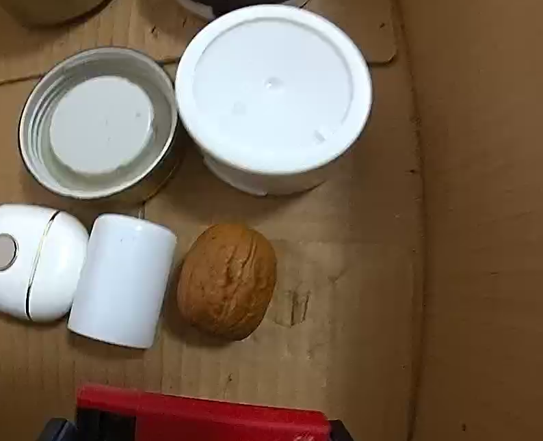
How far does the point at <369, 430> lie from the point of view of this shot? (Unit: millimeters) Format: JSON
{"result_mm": 158}
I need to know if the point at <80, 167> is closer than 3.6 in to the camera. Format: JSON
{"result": false}
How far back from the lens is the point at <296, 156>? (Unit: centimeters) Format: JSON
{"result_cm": 13.9}
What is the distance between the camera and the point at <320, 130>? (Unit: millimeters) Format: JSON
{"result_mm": 141}
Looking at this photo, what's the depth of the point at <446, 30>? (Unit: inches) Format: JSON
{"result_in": 5.8}
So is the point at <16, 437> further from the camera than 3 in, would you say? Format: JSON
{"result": true}
